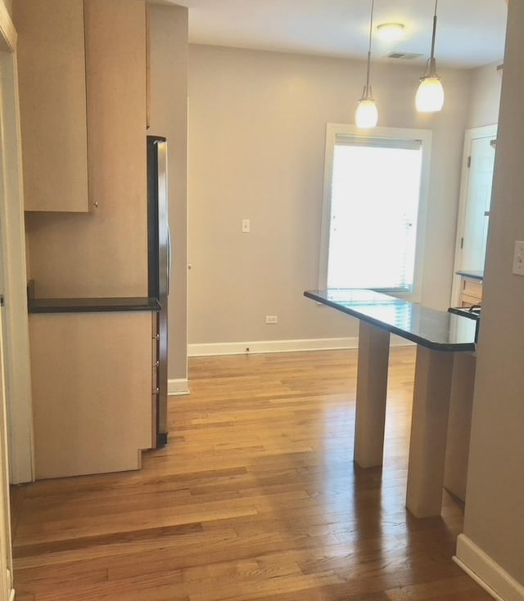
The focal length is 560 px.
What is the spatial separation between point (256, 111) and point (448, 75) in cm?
191

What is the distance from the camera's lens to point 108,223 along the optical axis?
3.04 metres

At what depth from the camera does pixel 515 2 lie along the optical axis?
6.15ft

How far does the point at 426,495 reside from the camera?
2.52 m

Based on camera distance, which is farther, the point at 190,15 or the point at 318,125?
the point at 318,125

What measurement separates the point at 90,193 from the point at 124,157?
0.33 meters

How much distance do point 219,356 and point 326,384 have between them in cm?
114

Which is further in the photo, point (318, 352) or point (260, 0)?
point (318, 352)

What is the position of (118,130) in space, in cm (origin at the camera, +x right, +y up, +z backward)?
(-76, 90, -296)

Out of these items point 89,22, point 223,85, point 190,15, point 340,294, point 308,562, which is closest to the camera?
point 308,562

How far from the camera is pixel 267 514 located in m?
2.51

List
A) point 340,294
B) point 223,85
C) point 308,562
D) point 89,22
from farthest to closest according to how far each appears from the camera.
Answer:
1. point 223,85
2. point 340,294
3. point 89,22
4. point 308,562

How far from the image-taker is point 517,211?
1897 mm

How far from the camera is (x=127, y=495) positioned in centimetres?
266

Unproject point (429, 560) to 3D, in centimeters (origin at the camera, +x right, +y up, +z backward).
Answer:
(66, -103, -221)

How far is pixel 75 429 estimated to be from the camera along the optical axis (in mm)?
2809

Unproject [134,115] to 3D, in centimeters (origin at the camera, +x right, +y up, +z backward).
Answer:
(-68, 99, -297)

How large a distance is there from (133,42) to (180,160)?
104cm

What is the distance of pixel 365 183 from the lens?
5.25 m

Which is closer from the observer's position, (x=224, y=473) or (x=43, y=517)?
(x=43, y=517)

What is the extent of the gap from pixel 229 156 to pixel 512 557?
3775 mm

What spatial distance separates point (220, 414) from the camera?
3.69 metres

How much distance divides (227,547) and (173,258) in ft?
7.27
